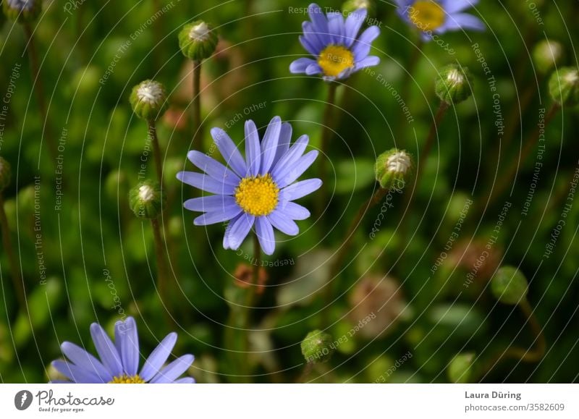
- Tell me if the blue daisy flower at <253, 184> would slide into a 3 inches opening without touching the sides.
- yep
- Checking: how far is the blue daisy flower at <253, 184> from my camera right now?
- around 9.7 inches
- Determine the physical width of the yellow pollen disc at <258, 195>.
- around 0.4 inches
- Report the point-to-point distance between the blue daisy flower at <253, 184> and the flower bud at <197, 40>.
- around 1.4 inches
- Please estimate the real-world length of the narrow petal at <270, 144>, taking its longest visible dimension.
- around 0.5 inches
